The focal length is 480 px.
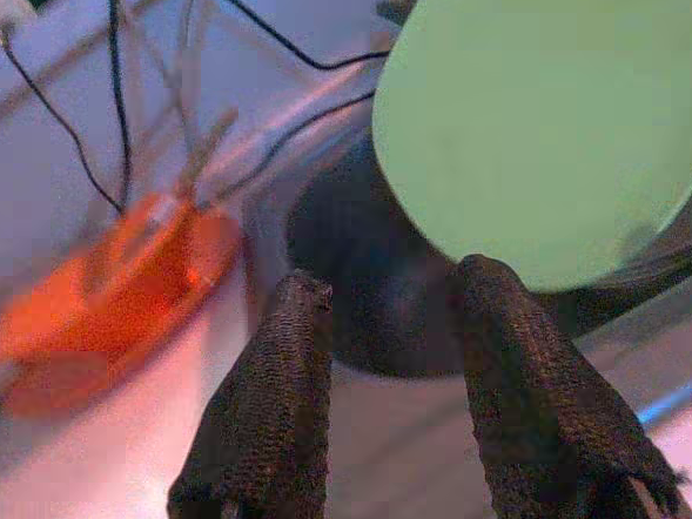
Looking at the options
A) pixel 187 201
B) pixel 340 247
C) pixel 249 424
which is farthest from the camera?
pixel 340 247

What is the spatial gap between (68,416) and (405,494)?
0.28 m

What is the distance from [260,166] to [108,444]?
331 millimetres

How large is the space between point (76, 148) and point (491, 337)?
19.81 inches

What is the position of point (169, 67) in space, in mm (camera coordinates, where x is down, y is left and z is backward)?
(-187, 172, -463)

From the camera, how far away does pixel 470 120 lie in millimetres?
255

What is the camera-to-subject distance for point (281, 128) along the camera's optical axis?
522 millimetres

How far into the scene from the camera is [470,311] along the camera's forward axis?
0.283 feet

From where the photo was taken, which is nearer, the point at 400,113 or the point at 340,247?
the point at 400,113

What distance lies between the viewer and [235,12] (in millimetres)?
458

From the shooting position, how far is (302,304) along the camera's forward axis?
0.277 ft

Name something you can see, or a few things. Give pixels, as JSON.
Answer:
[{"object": "plate", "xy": [551, 116]}]

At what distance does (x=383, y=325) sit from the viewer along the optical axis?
442 mm

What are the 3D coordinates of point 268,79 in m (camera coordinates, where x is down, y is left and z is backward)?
(-0.189, 0.082, -0.498)

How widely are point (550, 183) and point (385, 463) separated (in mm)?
138

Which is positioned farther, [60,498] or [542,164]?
[60,498]

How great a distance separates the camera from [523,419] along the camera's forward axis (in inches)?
2.54

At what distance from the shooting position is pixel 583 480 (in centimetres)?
5.5
